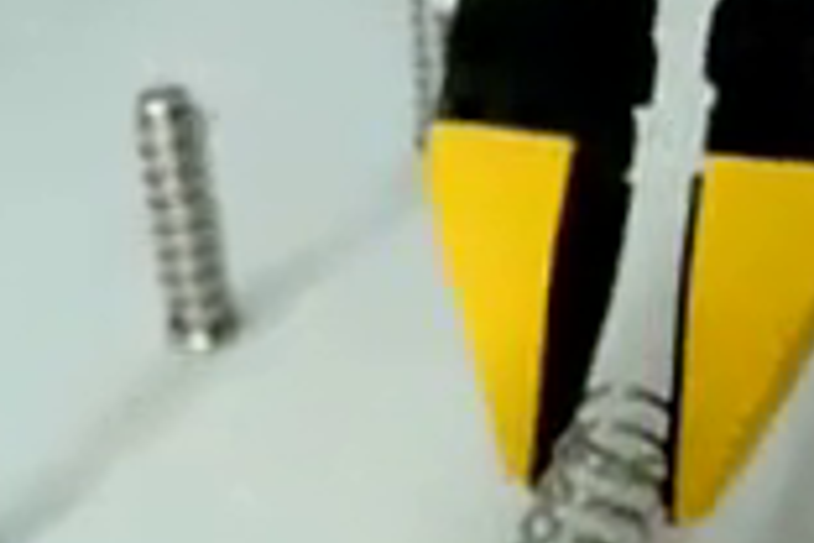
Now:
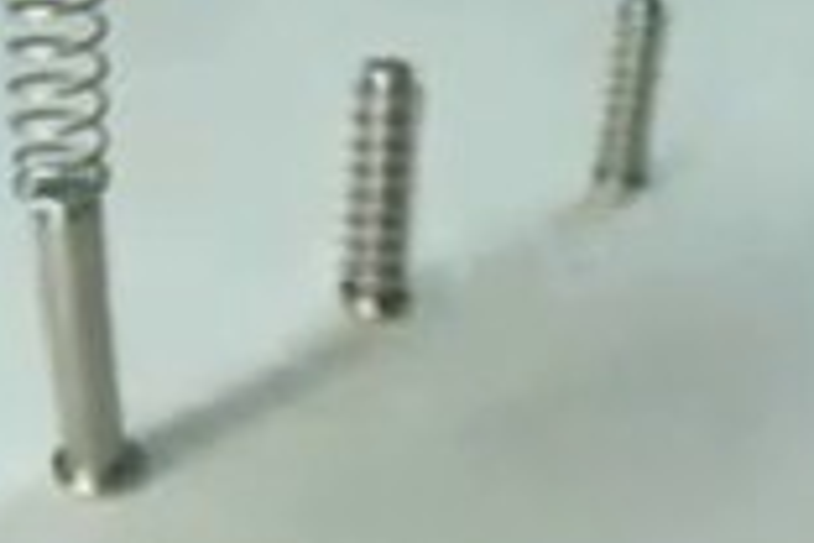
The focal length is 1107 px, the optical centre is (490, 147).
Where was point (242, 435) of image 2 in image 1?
[90, 500]
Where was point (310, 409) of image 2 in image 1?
[153, 459]
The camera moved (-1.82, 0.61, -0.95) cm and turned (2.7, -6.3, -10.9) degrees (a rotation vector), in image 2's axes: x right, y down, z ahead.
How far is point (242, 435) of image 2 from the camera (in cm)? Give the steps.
Same point in image 1: (90, 500)
Lens distortion: too large to triangulate
Depth by eye ≈ 20.4 cm
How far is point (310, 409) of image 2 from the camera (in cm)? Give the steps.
Same point in image 1: (153, 459)
Lens distortion: too large to triangulate
Depth by eye ≈ 21.4 cm
